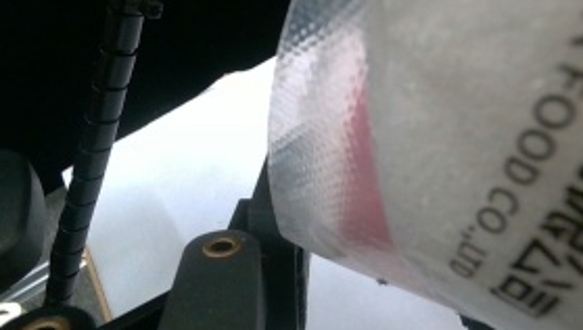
Q: Between the printed bag at (569, 111) and the spot at (352, 293), how much farther out is the latter?
A: 18 cm.
Q: For this image, is the camera closer to the spot at (193, 289) or not, when compared with the spot at (155, 211)?
A: Yes.
Q: I'd like the distance from the camera to the spot at (212, 82).
A: 37 cm.
